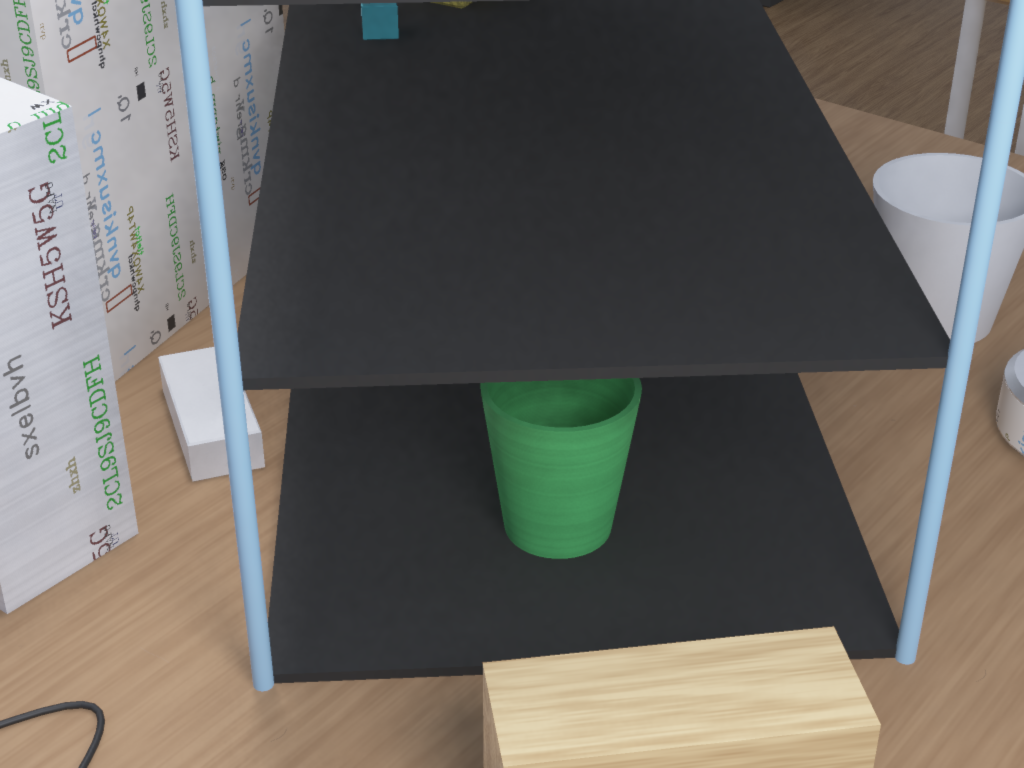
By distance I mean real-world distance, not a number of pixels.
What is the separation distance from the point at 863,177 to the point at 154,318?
0.48 meters

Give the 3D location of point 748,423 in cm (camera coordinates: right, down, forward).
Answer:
(12.0, 2.0, 81.3)

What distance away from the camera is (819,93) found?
3.03 metres

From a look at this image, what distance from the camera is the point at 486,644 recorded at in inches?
26.53

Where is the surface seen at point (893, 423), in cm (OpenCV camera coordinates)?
(19.6, 2.0, 82.2)

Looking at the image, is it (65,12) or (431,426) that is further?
(431,426)

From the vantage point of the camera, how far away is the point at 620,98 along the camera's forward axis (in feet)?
2.62

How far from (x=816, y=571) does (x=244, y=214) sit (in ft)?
1.34

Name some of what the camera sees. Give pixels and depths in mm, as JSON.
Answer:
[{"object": "block", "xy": [379, 21], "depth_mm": 859}]

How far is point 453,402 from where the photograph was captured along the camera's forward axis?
32.62 inches

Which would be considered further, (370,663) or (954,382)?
(370,663)

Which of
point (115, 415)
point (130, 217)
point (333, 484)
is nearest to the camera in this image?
point (115, 415)

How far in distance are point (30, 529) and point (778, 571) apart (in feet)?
1.07

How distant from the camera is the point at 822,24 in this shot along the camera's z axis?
334.3cm

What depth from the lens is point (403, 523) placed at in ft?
2.44

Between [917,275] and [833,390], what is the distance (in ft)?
0.26

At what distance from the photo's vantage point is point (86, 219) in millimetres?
654

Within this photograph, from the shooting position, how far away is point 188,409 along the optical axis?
791 mm
